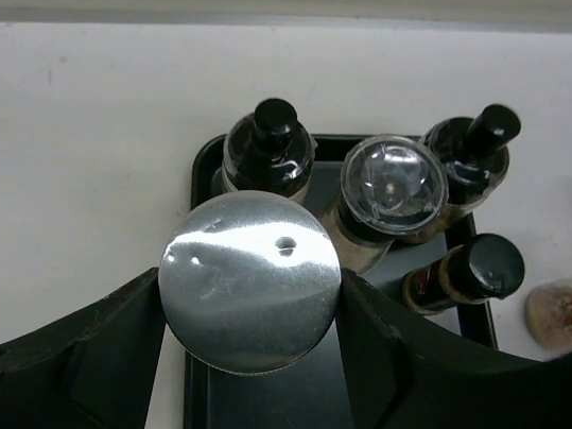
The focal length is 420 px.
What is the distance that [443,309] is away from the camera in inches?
12.59

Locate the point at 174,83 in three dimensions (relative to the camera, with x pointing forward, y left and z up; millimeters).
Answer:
(404, 109, 128)

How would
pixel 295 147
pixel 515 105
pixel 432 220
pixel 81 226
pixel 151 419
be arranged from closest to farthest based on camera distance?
1. pixel 432 220
2. pixel 295 147
3. pixel 151 419
4. pixel 81 226
5. pixel 515 105

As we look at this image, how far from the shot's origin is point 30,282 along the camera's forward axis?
32.1 centimetres

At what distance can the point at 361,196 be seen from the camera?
23.6 cm

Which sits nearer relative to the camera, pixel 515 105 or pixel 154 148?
pixel 154 148

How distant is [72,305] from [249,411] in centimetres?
16.4

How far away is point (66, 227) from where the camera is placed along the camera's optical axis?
341mm

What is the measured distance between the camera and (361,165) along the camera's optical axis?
24.3 cm

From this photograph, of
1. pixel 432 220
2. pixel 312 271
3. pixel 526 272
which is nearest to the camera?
pixel 312 271

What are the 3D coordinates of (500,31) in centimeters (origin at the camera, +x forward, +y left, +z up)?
(47.8, -23.8, 20.3)

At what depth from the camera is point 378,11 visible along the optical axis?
1.506ft

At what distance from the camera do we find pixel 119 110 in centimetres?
38.7

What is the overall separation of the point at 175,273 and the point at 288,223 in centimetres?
3.8

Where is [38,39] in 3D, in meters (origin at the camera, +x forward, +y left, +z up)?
(0.406, 0.248, 0.175)

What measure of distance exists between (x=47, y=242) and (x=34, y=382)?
31.6 cm

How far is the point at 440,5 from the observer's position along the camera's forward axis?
1.515ft

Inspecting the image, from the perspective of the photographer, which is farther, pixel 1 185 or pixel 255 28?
pixel 255 28

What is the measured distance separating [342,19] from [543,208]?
281mm

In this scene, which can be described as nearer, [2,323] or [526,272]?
[2,323]

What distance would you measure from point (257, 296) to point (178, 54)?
36.1 cm

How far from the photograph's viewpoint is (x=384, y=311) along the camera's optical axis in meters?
0.10

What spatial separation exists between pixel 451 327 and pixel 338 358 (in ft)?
0.33
